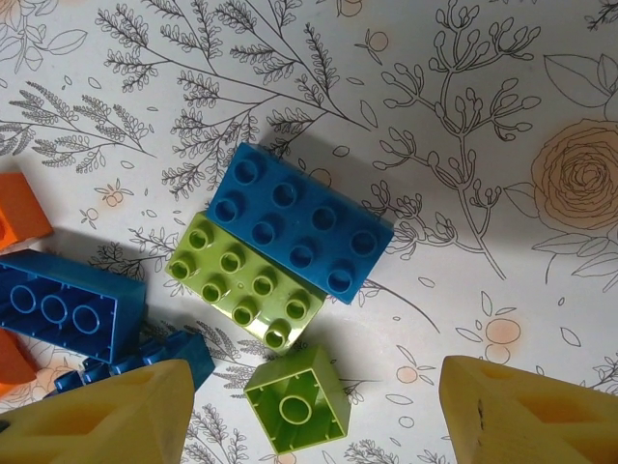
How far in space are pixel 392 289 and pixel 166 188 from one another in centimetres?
10.6

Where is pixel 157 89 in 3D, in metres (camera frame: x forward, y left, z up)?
(0.157, 0.064, 0.059)

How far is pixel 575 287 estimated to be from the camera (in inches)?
5.51

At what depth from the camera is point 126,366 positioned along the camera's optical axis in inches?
6.03

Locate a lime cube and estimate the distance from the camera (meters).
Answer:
[294, 411], 0.150 meters

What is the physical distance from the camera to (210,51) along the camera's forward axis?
0.491 ft

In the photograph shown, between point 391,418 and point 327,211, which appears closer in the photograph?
point 327,211

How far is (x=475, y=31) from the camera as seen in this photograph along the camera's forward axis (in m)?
0.13

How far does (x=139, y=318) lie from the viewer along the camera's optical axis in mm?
173

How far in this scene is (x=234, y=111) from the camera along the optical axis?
15.2cm

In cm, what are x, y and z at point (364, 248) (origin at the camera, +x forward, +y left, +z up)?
(13.2, -1.8, -0.6)

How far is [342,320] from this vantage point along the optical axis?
0.16 m

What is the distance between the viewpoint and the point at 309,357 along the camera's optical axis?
0.15 metres

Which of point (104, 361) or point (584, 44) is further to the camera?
point (104, 361)

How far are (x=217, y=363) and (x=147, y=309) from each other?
4.2cm

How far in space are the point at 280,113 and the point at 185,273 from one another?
7.6cm

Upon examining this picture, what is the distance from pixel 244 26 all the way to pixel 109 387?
13.2 centimetres

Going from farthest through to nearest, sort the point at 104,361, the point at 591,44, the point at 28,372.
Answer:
the point at 28,372 → the point at 104,361 → the point at 591,44

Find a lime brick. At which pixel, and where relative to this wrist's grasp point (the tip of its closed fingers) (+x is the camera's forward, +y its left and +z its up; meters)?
(242,280), offset (0.061, 0.029, 0.016)
